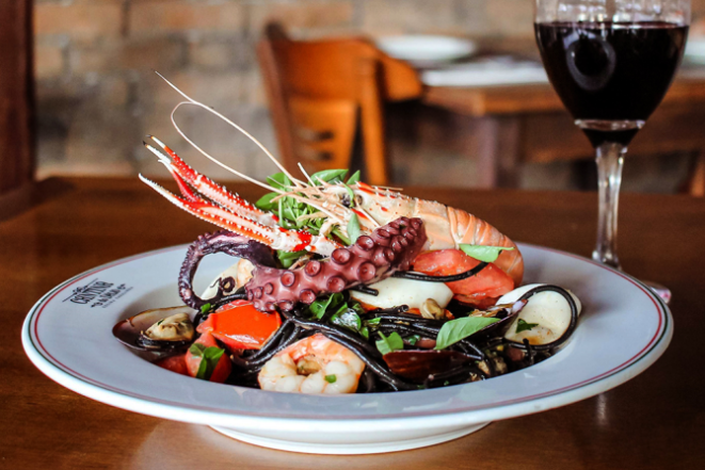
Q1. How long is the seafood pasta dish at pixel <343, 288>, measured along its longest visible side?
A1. ~21.2 cm

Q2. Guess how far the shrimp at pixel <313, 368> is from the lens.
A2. ~51.9 cm

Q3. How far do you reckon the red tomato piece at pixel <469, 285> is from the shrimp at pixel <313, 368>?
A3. ~9.7 cm

